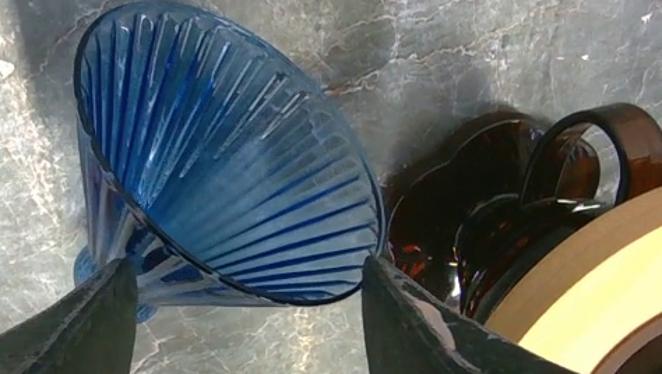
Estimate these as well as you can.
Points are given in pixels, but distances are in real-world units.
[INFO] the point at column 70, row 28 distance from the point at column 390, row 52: 4.0 inches
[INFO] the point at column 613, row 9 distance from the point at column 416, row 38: 3.1 inches
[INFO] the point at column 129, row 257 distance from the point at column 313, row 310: 4.7 inches
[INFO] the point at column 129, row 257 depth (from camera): 5.8 inches
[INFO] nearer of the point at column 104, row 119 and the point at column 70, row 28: the point at column 104, row 119
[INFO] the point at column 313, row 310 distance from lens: 9.9 inches
